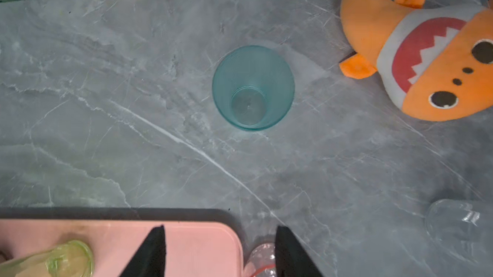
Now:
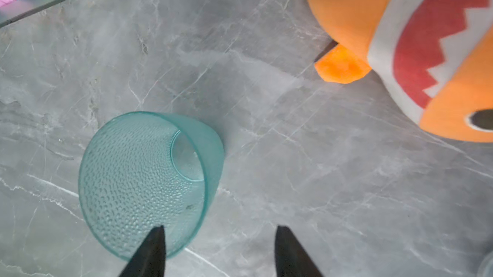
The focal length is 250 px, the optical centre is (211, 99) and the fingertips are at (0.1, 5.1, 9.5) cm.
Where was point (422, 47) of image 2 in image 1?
[410, 54]
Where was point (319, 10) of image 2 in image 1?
[350, 28]
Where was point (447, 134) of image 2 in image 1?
[417, 113]
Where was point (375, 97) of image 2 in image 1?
[374, 93]
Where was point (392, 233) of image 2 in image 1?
[375, 182]
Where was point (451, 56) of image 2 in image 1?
[425, 59]
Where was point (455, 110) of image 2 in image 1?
[423, 91]
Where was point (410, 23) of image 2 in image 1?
[405, 41]
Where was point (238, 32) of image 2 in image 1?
[291, 33]
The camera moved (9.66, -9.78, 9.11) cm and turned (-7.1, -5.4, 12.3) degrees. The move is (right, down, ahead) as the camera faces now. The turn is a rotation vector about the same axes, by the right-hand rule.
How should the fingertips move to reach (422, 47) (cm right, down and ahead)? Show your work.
Match in image 1: (410, 54)
Lens distortion: small
Without the rotation = (410, 54) rotated by (7.1, 5.4, -12.3) degrees = (442, -34)
Parallax in y = -34 - 47 = -81 px
Pixels from centre = -34 - 99 = -133 px
Depth = (focal length * move down - pixels from centre * move ahead) / parallax = (250 * (-9.78) - (-133) * 9.11) / (-81) = (-2445 - (-1211.63)) / (-81) = -1233.37 / (-81) = 15.2 cm
Right of the camera ≈ 12.8 cm
Down from the camera ≈ -3.0 cm
Offset = (right, down, depth) - fingertips = (12.8, -3.0, 15.2) - (0.1, 5.1, 9.5) = (12.7, -8.1, 5.7) cm
Would closing now pinch that exact spot? no
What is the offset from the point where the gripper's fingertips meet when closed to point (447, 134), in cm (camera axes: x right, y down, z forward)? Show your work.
Match in image 1: (417, 113)
Lens distortion: small
Without the rotation = (417, 113) rotated by (7.1, 5.4, -12.3) degrees = (457, 31)
Parallax in y = 31 - 134 = -103 px
Pixels from centre = 31 - 99 = -68 px
Depth = (focal length * move down - pixels from centre * move ahead) / parallax = (250 * (-9.78) - (-68) * 9.11) / (-103) = (-2445 - (-619.48)) / (-103) = -1825.52 / (-103) = 17.7 cm
Right of the camera ≈ 16.7 cm
Down from the camera ≈ 2.3 cm
Offset = (right, down, depth) - fingertips = (16.7, 2.3, 17.7) - (0.1, 5.1, 9.5) = (16.6, -2.8, 8.2) cm
Would closing now pinch that exact spot? no
